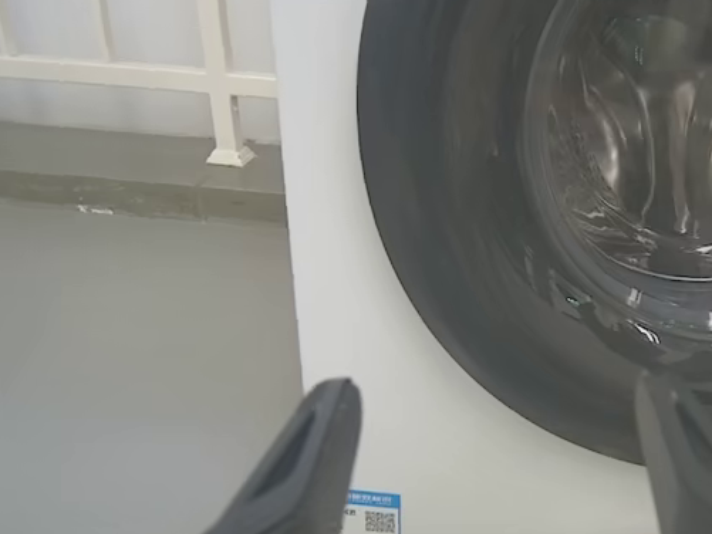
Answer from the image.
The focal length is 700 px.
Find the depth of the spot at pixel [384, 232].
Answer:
approx. 425 mm
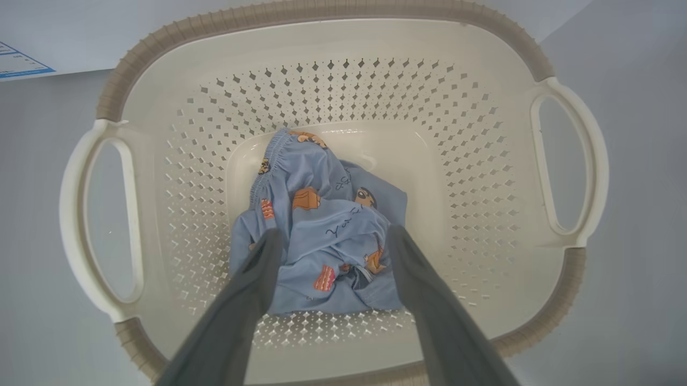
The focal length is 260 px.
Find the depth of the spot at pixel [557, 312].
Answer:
approx. 155 mm
